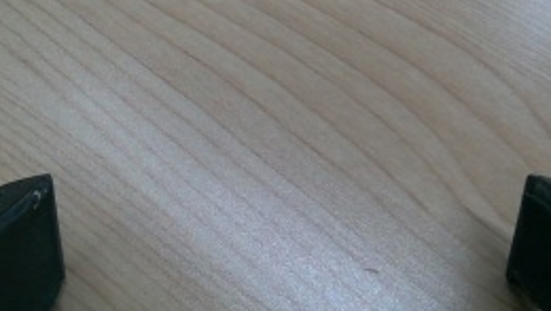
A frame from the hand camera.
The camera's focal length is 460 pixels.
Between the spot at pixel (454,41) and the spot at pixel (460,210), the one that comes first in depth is the spot at pixel (460,210).
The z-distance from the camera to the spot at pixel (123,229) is 98 millimetres.
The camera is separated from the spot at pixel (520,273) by 93 millimetres.
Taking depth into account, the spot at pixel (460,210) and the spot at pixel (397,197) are 14 millimetres apart.
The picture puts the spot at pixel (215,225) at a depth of 100 millimetres.
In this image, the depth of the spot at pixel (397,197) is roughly 106 millimetres.
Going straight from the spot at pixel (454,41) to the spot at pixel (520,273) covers 65 millimetres.
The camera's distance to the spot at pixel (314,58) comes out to 123 millimetres.
